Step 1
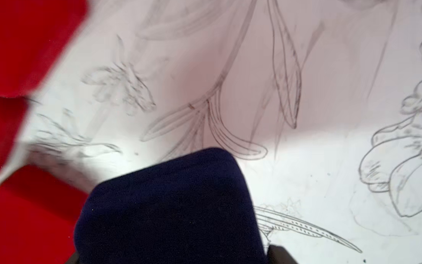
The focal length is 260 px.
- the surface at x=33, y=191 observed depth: 0.128 meters
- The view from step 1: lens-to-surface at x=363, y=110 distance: 0.150 meters
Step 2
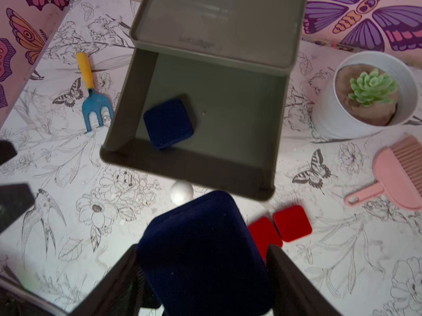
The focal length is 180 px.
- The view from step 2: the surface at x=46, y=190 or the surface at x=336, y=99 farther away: The surface at x=46, y=190
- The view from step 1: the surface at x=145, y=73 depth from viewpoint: 0.133 meters
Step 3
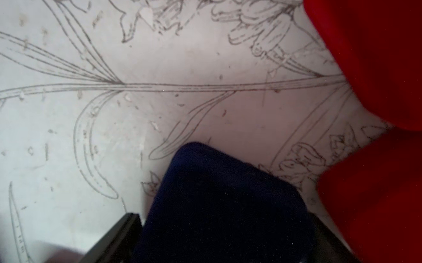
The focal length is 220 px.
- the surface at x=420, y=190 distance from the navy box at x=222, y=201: 0.067 meters
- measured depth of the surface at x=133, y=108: 0.094 meters
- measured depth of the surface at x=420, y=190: 0.072 meters
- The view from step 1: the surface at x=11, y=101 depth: 0.118 meters
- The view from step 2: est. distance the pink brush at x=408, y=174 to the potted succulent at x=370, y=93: 0.208 meters
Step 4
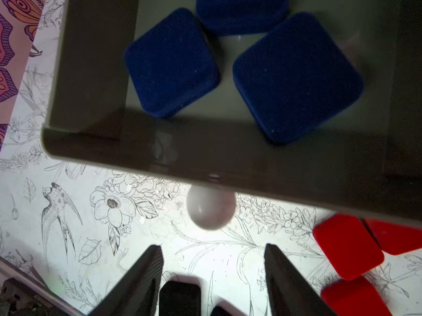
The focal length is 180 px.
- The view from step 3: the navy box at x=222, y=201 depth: 0.079 meters
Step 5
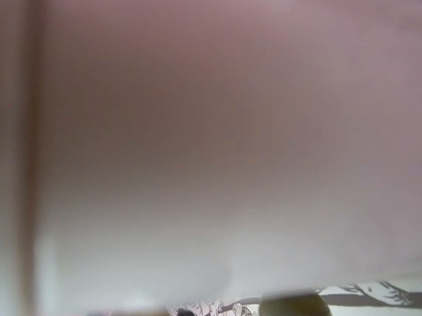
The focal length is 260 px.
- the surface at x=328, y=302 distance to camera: 0.155 meters
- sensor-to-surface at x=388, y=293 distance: 0.133 meters
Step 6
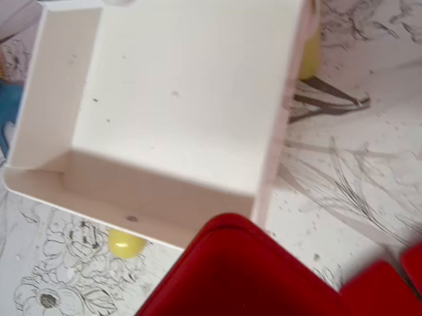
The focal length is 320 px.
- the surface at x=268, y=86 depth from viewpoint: 0.242 meters
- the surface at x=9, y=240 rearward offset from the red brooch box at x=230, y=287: 0.339 meters
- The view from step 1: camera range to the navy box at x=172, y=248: 0.079 meters
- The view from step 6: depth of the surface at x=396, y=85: 0.285 meters
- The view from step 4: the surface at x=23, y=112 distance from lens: 0.401 meters
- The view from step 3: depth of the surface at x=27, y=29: 0.087 meters
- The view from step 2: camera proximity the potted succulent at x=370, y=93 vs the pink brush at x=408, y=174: The potted succulent
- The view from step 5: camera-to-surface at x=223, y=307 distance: 0.231 meters
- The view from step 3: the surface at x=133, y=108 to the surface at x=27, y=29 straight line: 0.051 meters
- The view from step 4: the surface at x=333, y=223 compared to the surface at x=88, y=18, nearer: The surface at x=88, y=18
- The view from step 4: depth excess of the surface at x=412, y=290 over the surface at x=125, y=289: 0.142 meters
